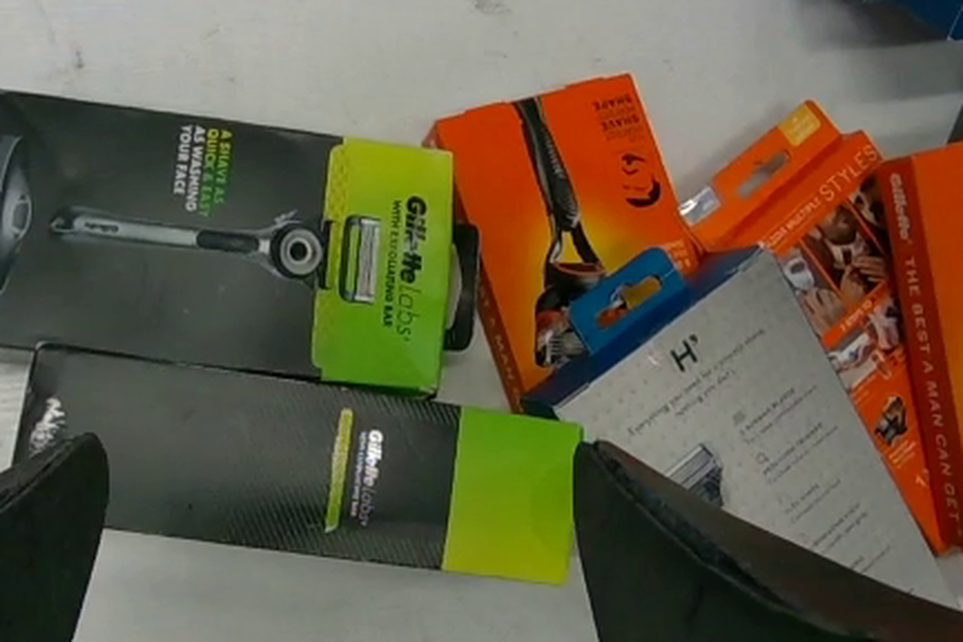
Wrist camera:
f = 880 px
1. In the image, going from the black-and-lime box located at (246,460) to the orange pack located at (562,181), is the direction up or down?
up
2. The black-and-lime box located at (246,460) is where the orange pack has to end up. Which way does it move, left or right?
left
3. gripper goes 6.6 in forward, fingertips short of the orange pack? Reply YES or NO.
YES
